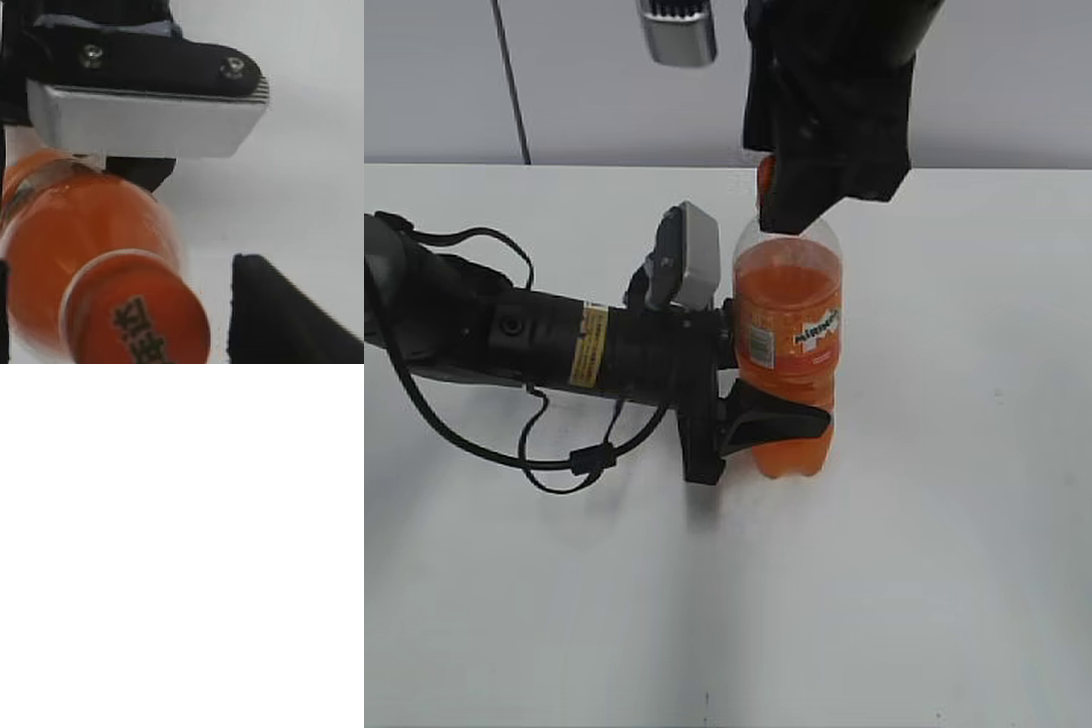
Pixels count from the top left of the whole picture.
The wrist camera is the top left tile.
(1) What depth does the camera see the surface at x=121, y=144 at? Answer in a sentence.
Solution: The distance between the lens and the surface at x=121, y=144 is 16.9 centimeters.
(2) If you measured straight from the surface at x=20, y=42 to the orange cap at x=144, y=346 with a ruler, what would you get? Answer in a sentence.
Solution: The real-world distance between the surface at x=20, y=42 and the orange cap at x=144, y=346 is approximately 9.6 centimeters.
(3) The orange cap at x=144, y=346 — depth? Answer in a sentence.
Solution: Judging by eye, the orange cap at x=144, y=346 is 11.4 centimeters from the camera.
